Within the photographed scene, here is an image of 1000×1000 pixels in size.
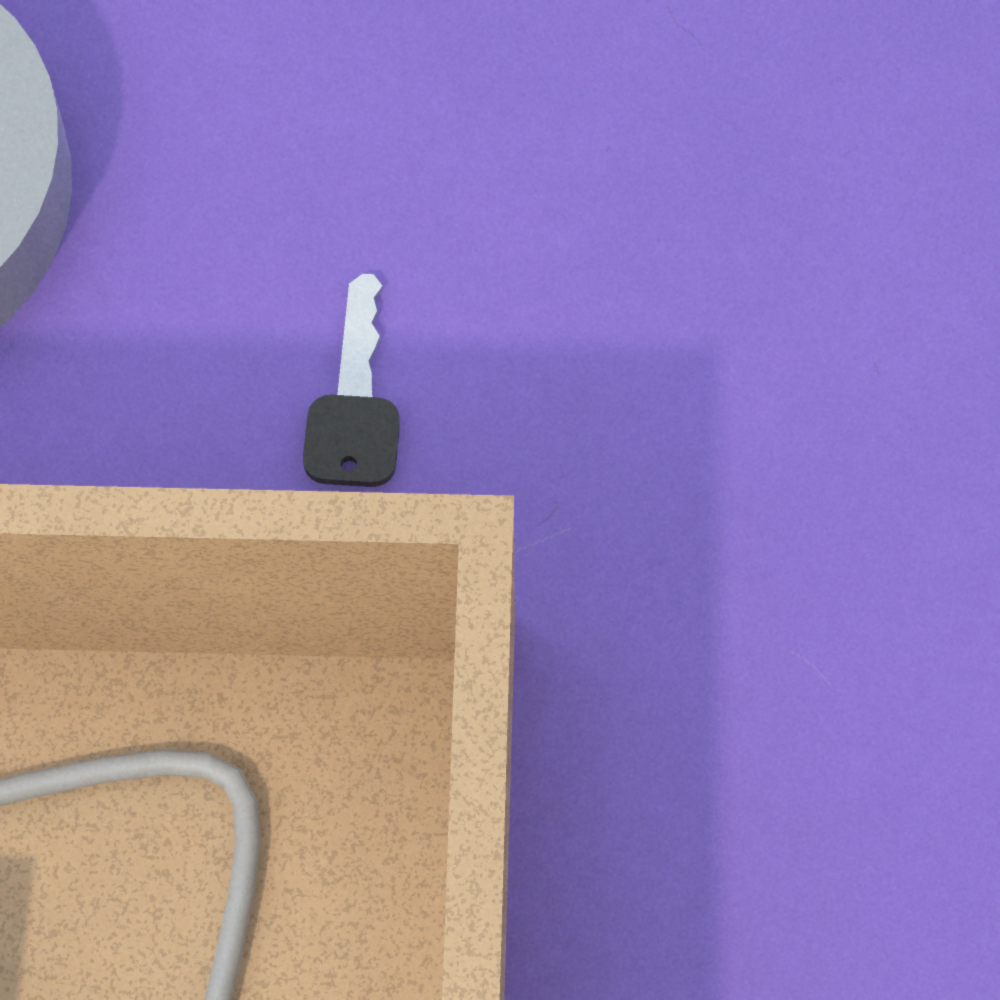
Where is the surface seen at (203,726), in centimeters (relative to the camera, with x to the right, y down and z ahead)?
(-6.9, 5.3, 66.9)

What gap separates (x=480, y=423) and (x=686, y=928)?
135mm

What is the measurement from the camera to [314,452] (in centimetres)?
69.6

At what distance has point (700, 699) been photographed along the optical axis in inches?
26.53

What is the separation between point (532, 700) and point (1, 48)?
0.694 feet

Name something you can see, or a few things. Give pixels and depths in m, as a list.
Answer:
- key [354,407]: 0.701 m

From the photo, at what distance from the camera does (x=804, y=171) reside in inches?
28.70

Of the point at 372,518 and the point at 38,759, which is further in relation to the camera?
the point at 38,759

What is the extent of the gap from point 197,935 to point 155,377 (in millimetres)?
142

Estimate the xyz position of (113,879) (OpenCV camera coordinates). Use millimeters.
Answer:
(-88, 86, 655)

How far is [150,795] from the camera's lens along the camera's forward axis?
663 millimetres

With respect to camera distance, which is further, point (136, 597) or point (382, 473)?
point (382, 473)

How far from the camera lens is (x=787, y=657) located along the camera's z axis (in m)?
0.68

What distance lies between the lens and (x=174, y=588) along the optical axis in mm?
638

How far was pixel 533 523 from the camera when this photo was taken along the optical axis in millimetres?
692

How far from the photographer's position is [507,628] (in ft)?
1.97

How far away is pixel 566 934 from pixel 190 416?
6.23 inches

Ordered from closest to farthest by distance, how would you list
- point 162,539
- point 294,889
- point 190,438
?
point 162,539 < point 294,889 < point 190,438
